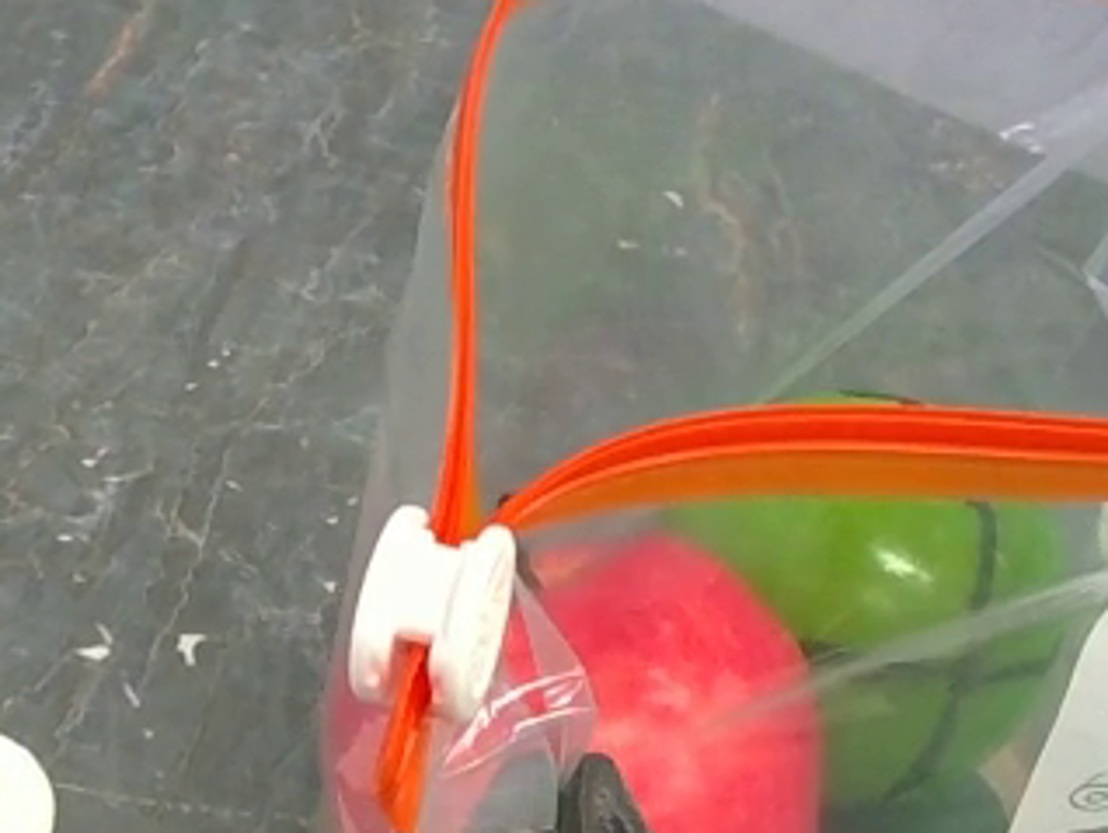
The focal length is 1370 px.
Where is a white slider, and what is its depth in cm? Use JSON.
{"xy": [430, 590], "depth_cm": 10.6}
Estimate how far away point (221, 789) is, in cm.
35.1
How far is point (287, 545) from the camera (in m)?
0.409
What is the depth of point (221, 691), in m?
0.370
